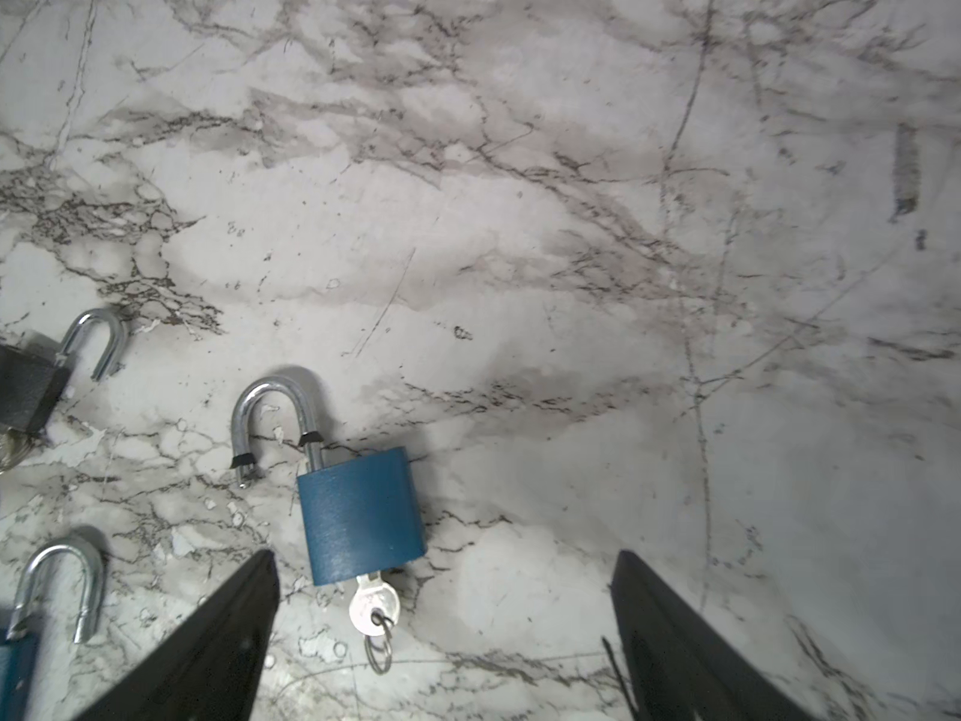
- Suppose the image is rotated 180 degrees. Which of the silver key at pixel x=375, y=596 or the small grey padlock at pixel x=18, y=384 would end up nearer the top edge?
- The silver key.
- If the blue padlock at pixel x=359, y=499 is tapped gently on its left side as the camera sees it, so it shifts a bit, are the small grey padlock at pixel x=18, y=384 and the blue padlock at pixel x=359, y=499 further apart or closer together afterwards?
- Further apart.
- If the blue padlock at pixel x=359, y=499 drifted to the left in the image, would it gain clearance from the small grey padlock at pixel x=18, y=384?
- No.
